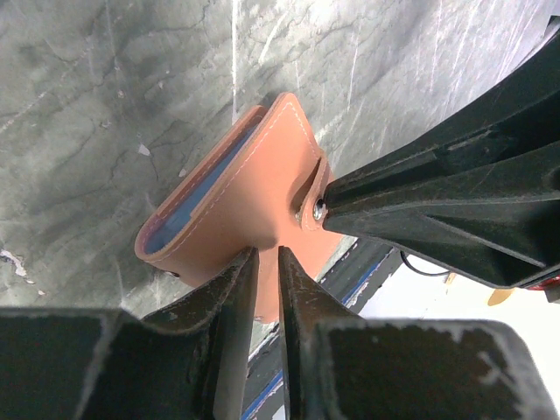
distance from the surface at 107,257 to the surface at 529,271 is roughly 6 in
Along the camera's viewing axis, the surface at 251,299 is 5 in out.
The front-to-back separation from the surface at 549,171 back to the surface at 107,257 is 1 in.
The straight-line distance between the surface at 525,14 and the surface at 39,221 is 17 in.
